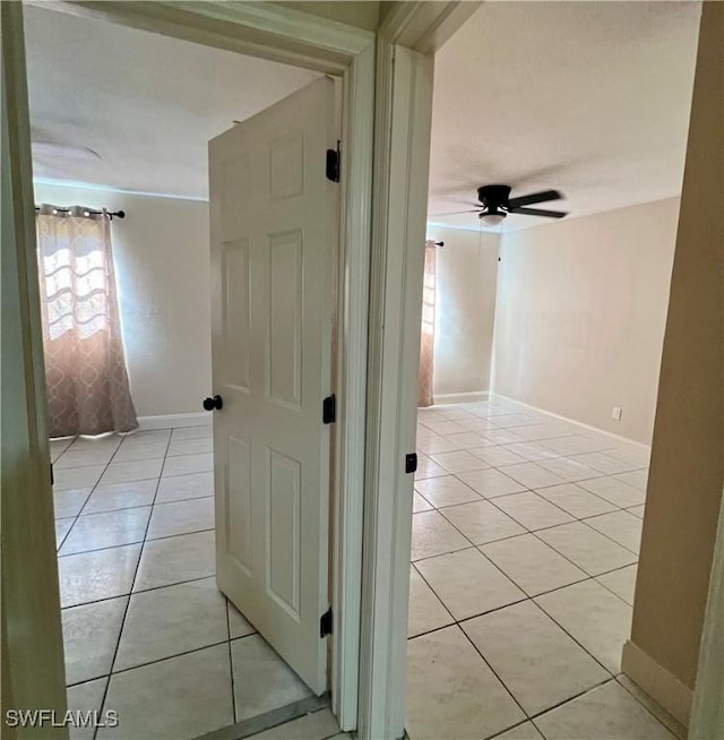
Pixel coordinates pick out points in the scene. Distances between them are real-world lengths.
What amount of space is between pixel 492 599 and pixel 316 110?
209 cm

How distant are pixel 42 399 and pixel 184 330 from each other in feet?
12.3

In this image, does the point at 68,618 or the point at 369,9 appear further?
the point at 68,618

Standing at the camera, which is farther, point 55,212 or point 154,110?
point 55,212

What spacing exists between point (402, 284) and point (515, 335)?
4.85m

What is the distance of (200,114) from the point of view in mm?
2287

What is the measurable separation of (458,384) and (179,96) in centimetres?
463

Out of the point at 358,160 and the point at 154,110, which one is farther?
the point at 154,110

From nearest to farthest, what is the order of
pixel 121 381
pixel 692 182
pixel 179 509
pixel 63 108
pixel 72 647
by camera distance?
pixel 692 182
pixel 72 647
pixel 63 108
pixel 179 509
pixel 121 381

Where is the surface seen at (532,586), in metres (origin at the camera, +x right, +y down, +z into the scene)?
(0.82, 1.04, 2.13)

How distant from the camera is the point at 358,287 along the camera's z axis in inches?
47.8

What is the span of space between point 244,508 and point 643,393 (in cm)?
389

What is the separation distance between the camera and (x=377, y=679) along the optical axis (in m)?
1.33

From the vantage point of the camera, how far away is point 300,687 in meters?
1.55

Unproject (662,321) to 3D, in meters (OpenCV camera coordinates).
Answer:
(2.66, -0.43, 3.92)

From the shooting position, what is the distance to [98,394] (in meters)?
4.09

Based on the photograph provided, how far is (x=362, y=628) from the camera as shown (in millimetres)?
1351

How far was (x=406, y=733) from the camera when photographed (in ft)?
4.60

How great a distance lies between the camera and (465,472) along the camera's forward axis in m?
3.52

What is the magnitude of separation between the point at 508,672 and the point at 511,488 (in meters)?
1.71

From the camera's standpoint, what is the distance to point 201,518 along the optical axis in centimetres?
270

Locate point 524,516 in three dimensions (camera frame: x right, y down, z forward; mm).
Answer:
(1031, 930, 2805)

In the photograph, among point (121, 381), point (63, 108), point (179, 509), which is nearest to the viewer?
point (63, 108)
